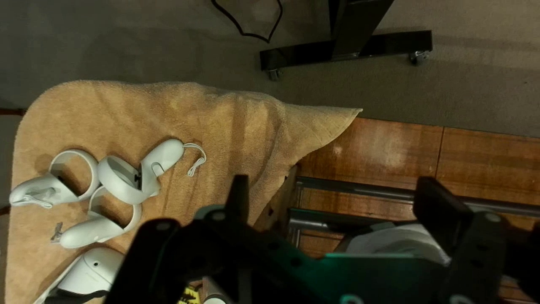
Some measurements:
Input: Find the distance between the cloth-covered table at (219, 126) and the camera.
Output: roughly 54.0 cm
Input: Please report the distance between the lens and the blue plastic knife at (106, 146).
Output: No blue plastic knife in view, so I can't say.
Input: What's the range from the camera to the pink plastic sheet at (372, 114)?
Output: I don't see a pink plastic sheet.
